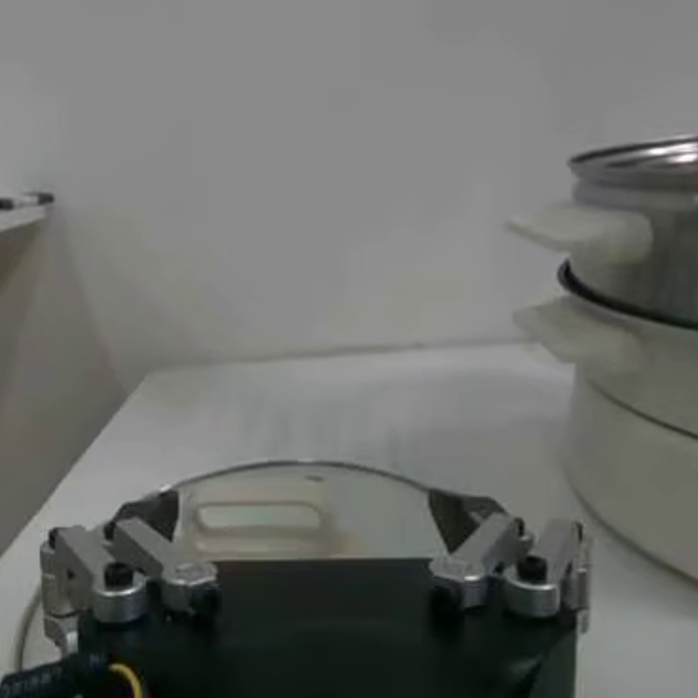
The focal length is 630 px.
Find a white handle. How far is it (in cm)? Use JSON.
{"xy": [602, 236], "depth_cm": 30.5}
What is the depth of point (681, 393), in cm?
30.6
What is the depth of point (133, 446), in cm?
57.4
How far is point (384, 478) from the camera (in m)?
0.464
